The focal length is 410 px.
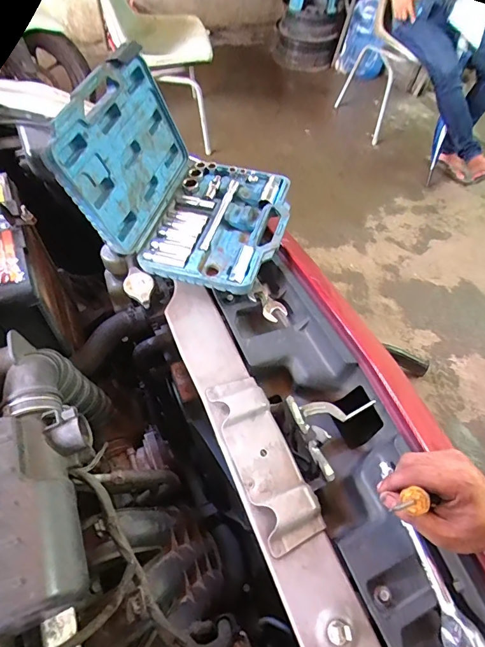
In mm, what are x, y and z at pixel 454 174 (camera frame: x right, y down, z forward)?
(1096, -773, 2110)

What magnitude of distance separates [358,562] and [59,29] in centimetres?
199.4

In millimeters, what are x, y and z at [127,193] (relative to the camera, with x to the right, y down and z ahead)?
(-161, -181, 571)

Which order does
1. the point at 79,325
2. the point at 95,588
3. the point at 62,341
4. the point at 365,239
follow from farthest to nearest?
the point at 365,239 → the point at 79,325 → the point at 62,341 → the point at 95,588

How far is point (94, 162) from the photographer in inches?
20.58

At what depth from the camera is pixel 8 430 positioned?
14.99 inches

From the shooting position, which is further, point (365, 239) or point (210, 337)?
point (365, 239)

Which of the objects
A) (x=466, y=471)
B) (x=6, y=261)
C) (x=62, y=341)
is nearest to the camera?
(x=466, y=471)

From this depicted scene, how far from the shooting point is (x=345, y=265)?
1649 mm

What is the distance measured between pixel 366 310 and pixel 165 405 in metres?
1.03

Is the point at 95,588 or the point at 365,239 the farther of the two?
the point at 365,239

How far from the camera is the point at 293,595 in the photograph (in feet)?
1.28

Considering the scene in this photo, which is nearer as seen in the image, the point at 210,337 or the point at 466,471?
the point at 466,471

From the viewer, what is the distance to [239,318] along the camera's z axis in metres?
0.58

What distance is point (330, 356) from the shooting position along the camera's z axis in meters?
0.54

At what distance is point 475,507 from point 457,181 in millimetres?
2143

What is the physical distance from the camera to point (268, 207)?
24.76 inches

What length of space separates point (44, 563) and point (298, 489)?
248 millimetres

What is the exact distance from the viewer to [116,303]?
2.368 feet

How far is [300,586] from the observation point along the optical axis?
0.40 metres

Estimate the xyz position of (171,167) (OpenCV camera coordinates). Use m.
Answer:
(-0.115, -0.253, 0.661)

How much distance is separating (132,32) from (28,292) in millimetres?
1672

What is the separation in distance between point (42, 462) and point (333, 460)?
1.135ft
